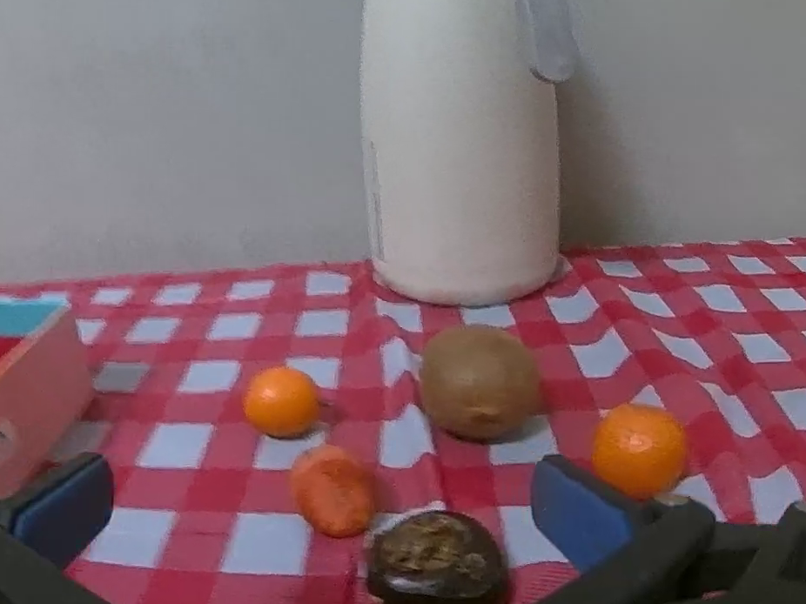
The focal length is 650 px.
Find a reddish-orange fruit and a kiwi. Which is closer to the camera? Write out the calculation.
Reddish-orange fruit: at (334, 489), depth ≈ 22.0 cm
Kiwi: at (480, 383), depth ≈ 25.4 cm
Comparison: 22.0 < 25.4
Closer to the camera: reddish-orange fruit
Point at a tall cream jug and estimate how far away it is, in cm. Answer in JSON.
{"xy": [459, 109], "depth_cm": 34.2}
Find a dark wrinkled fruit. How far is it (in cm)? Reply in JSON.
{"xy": [437, 561], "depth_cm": 17.7}
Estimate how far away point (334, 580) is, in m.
0.204
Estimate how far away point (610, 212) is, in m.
0.485
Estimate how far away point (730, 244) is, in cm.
44.0
